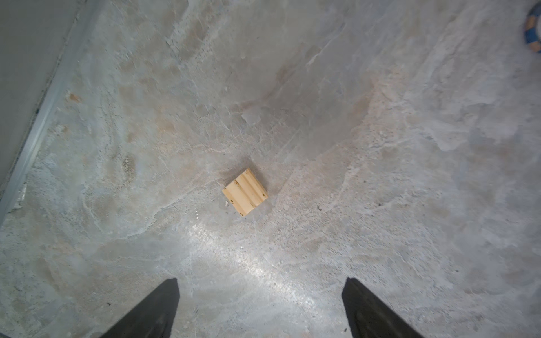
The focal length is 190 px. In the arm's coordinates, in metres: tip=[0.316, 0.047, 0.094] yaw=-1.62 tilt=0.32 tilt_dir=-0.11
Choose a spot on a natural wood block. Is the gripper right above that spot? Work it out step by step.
Natural wood block: pixel (245, 191)
Spot straight below the gripper: (258, 220)
Offset right in the image ~ -0.012 m
Offset up in the image ~ 0.030 m
Image right, in the arm's axes = (cos(yaw), sin(yaw)) = (cos(-1.62), sin(-1.62)) = (-0.049, -0.999)
Image up, in the arm's axes = (-sin(yaw), cos(yaw)) = (0.999, -0.049)
Move = offset right * image right + offset up * image up = -0.012 * (-0.049, -0.999) + 0.030 * (0.999, -0.049) = (0.031, 0.011) m
Goal = tip + move = (0.316, 0.047) + (0.031, 0.011) = (0.347, 0.058) m
Length of the move = sqrt(0.031**2 + 0.011**2) = 0.033 m
Lined up (within 0.02 m)? 0.033 >= 0.02, so no
